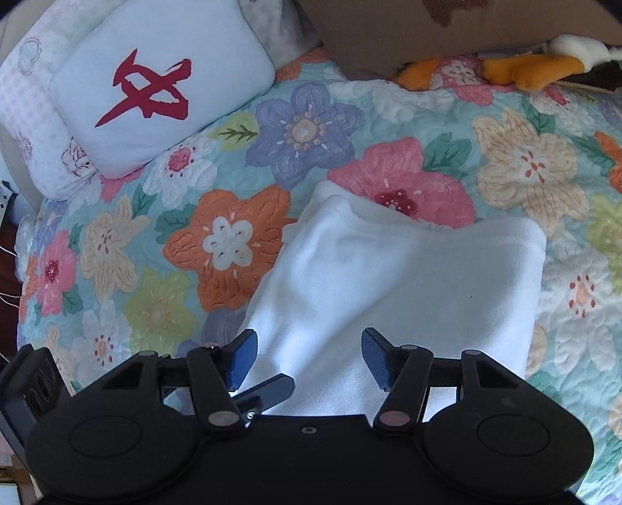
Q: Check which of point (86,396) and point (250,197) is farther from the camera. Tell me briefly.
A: Point (250,197).
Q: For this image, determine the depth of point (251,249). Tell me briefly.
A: Point (251,249) sits about 28.5 cm away.
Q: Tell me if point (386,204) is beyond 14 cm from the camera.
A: Yes
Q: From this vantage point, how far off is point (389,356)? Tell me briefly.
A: That's 9.9 cm.
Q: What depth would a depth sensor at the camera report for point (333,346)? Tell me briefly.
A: Approximately 20.0 cm.
